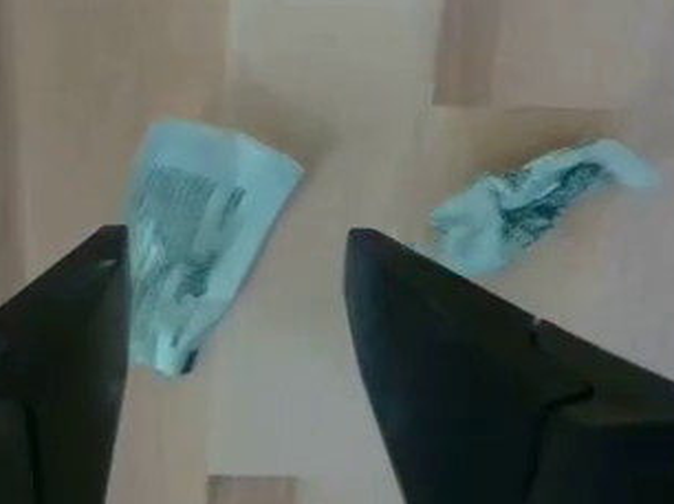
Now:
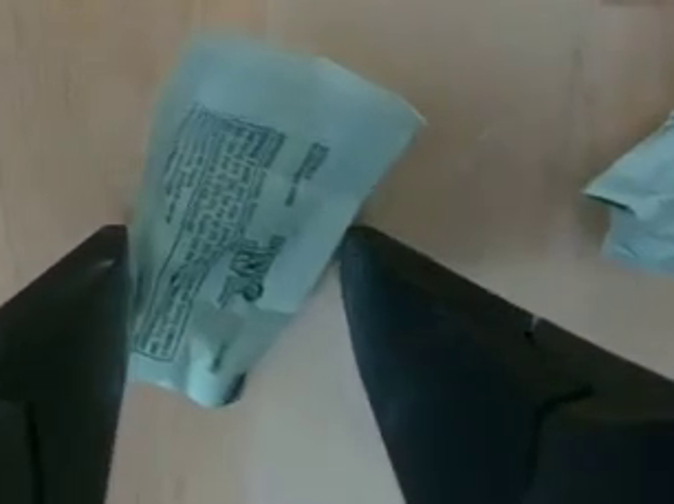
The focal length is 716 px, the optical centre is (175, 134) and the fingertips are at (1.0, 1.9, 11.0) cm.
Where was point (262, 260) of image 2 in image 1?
[204, 268]
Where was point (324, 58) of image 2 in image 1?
[242, 133]
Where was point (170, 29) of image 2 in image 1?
[155, 115]
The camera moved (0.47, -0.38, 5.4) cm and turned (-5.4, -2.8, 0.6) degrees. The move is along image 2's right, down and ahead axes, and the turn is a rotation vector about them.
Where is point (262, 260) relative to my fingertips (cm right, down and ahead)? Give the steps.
Match in image 1: (204, 268)
Lens distortion: small
Without the rotation = (204, 268) rotated by (5.4, 2.8, -0.6) degrees = (240, 199)
Parallax in y = 199 - 260 = -61 px
Pixels from centre = 199 - 134 = 65 px
Depth = (focal length * move down - pixels from centre * move ahead) / parallax = (716 * (-0.38) - 65 * 5.4) / (-61) = (-272.08 - 351) / (-61) = -623.08 / (-61) = 10.2 cm
Right of the camera = (x - centre x) * depth / focal length = (262 - 175) * 10.2 / 716 = 1.2 cm
Down from the camera = (y - centre y) * depth / focal length = (260 - 134) * 10.2 / 716 = 1.8 cm
From the fingertips = (right, down, depth) - fingertips = (1.2, 1.8, 10.2) - (1.0, 1.9, 11.0) = (0.2, -0.1, -0.8) cm
Between the fingers? yes
